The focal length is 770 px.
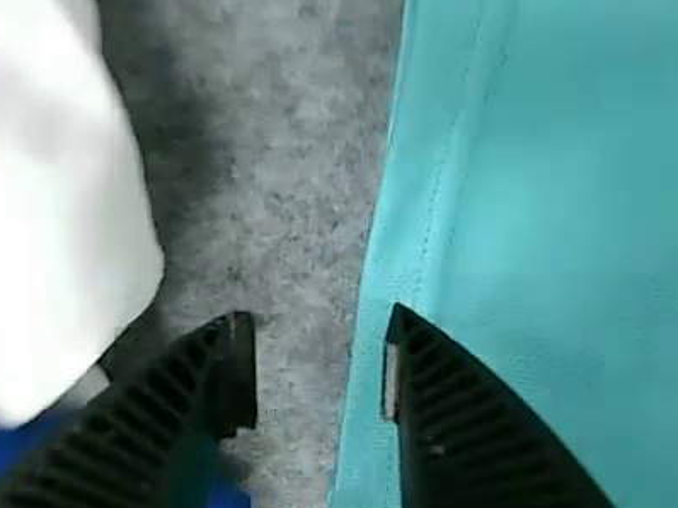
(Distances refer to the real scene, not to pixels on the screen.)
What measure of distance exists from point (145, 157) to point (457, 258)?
7.2 centimetres

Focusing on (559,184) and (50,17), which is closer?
(50,17)

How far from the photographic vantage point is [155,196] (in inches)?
6.73

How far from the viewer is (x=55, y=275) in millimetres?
124

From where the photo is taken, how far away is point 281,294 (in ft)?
0.60

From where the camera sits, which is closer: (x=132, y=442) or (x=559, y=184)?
(x=132, y=442)

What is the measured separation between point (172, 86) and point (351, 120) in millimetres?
39

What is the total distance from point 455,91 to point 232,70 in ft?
0.15

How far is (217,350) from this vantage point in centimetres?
12.0

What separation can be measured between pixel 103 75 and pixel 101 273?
0.03 m

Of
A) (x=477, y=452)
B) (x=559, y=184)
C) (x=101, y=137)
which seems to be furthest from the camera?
(x=559, y=184)

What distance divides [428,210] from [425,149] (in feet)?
0.04

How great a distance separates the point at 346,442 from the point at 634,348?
72 millimetres

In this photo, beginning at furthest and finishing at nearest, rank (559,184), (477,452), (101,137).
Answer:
(559,184) > (101,137) > (477,452)

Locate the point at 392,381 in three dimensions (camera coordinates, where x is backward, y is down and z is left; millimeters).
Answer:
(-120, 19, -8)

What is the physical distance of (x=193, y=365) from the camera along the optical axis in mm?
118

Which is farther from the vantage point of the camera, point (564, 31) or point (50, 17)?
point (564, 31)

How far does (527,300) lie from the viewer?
0.17 m

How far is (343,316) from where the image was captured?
0.609 feet

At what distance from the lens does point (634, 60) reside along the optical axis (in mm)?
160

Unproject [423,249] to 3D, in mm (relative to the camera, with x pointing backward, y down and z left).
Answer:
(-175, -1, -19)

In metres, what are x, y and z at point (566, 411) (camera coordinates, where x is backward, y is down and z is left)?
(-0.180, 0.035, -0.050)

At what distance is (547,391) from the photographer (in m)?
0.18
